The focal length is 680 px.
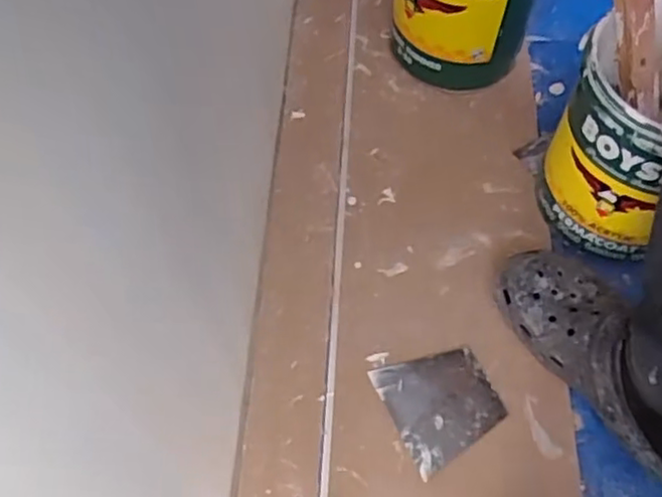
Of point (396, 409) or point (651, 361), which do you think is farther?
point (396, 409)

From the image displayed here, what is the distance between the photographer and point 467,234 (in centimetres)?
72.5

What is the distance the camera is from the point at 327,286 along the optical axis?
70.2 cm

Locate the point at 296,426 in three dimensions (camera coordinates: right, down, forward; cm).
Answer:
(-3.2, 16.2, 62.4)

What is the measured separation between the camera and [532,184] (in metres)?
0.753

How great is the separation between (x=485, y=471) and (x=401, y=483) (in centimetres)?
7.4

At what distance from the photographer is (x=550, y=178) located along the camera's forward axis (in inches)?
27.20

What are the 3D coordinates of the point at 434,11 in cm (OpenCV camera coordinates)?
(11.1, -25.4, 73.4)

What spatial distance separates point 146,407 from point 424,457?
0.334 metres

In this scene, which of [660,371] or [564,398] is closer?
[660,371]

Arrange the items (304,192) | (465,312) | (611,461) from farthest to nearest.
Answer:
1. (304,192)
2. (465,312)
3. (611,461)

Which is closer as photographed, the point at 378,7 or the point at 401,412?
the point at 401,412

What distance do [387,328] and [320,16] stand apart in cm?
46.0

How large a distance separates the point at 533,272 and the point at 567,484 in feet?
0.620

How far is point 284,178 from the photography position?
771 mm

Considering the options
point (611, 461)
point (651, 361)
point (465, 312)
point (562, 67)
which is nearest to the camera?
point (651, 361)

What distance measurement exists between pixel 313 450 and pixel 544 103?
50.3 cm

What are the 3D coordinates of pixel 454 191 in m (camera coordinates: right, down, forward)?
(0.137, -0.063, 0.757)

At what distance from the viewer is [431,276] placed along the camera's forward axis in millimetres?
699

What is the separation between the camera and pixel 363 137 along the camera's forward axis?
789 millimetres

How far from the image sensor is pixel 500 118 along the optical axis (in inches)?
31.87

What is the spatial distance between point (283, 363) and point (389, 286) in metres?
0.133

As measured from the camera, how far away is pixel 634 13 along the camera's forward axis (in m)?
0.586
